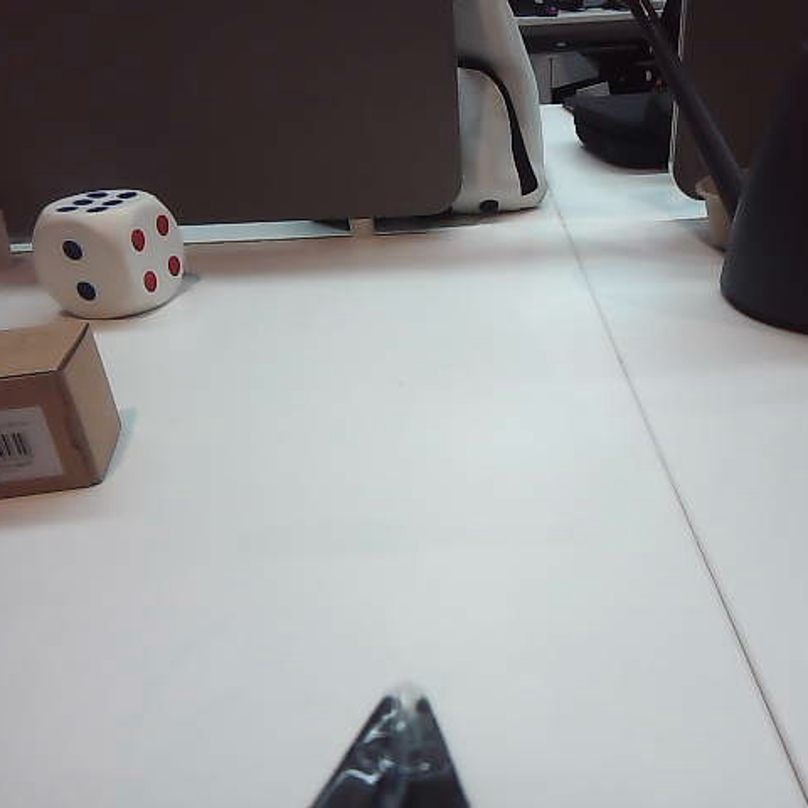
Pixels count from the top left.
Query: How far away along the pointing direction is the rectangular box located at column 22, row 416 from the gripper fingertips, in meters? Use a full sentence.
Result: The along-axis distance from the fingertips to the rectangular box works out to 0.249 meters.
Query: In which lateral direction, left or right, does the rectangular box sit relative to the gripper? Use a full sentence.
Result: For alignment with the rectangular box, the direction of travel is left.
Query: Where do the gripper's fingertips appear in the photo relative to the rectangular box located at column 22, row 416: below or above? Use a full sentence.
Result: In the photo, the gripper's fingertips are below the rectangular box located at column 22, row 416.
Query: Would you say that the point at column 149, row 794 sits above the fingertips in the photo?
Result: No.
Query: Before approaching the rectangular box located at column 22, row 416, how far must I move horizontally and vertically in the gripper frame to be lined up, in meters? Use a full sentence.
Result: The sideways and vertical offset from the gripper's axis to the rectangular box located at column 22, row 416 is 0.217 meters left and 0.121 meters down.
